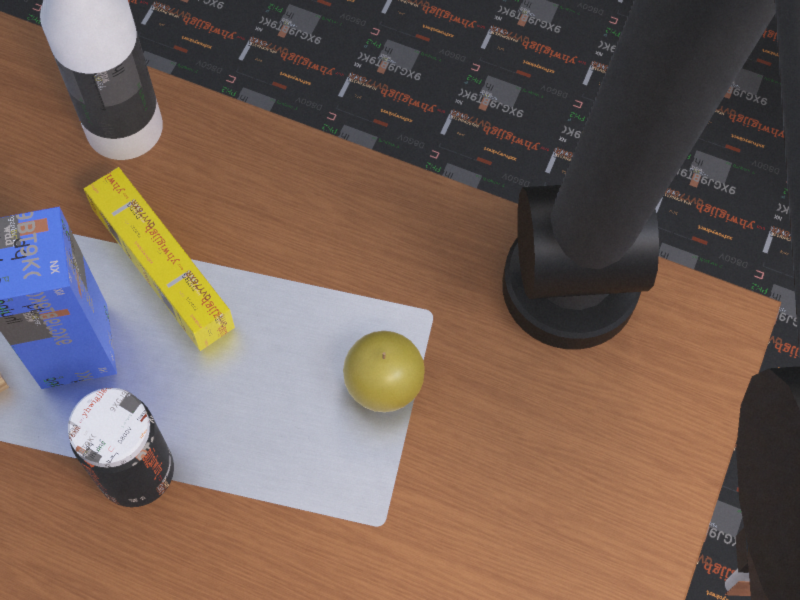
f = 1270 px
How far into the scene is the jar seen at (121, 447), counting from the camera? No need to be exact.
About 0.99 m

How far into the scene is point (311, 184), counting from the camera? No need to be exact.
About 1.24 m

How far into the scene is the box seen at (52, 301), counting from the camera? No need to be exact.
About 1.00 m

